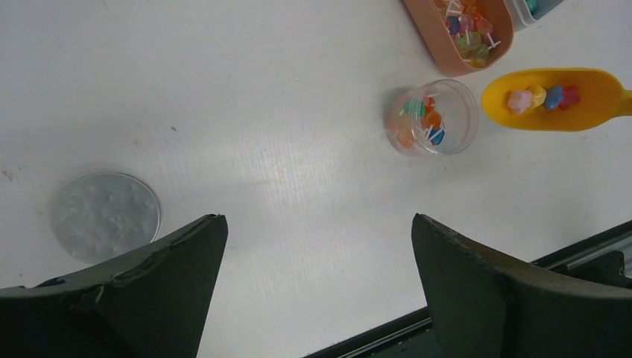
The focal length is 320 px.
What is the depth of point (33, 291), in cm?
6.0
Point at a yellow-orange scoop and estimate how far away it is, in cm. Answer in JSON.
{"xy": [604, 104], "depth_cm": 29.4}
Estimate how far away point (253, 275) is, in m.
0.343
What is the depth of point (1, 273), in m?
0.269
